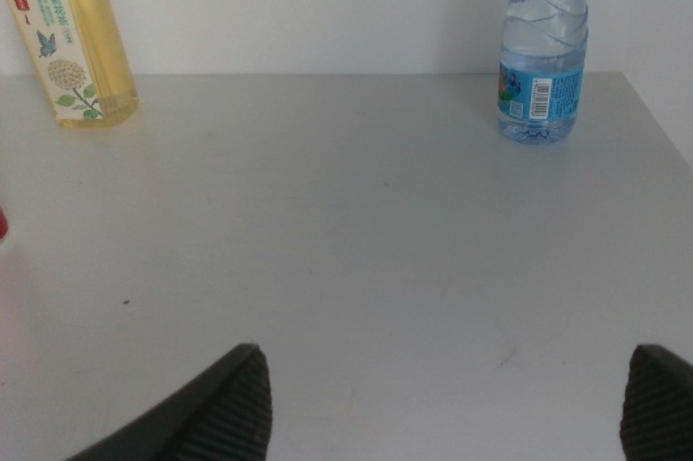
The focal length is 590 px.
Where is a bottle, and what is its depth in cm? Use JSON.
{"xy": [544, 28], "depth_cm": 42.6}
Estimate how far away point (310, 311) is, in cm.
33.4
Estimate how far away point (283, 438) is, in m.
0.267
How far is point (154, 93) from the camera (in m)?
0.579
